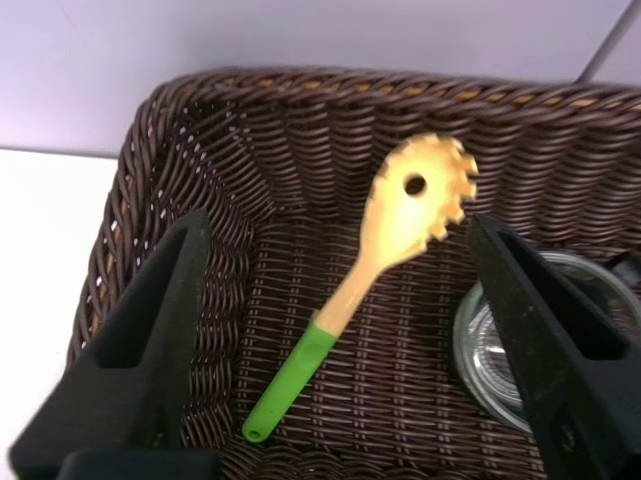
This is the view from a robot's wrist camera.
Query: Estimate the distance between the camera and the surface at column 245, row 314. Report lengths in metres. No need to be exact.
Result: 0.26 meters
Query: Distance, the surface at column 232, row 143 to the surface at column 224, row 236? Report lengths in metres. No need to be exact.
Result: 0.05 meters
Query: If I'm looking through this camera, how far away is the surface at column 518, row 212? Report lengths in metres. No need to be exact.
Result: 0.24 meters
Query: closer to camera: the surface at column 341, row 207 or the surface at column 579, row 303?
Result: The surface at column 579, row 303
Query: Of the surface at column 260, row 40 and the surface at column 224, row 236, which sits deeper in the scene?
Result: The surface at column 224, row 236
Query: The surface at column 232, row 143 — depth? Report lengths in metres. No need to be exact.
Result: 0.22 meters
